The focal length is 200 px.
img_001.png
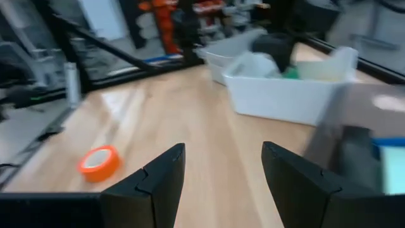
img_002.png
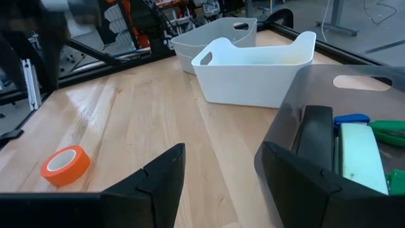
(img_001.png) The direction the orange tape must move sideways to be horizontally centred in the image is right.
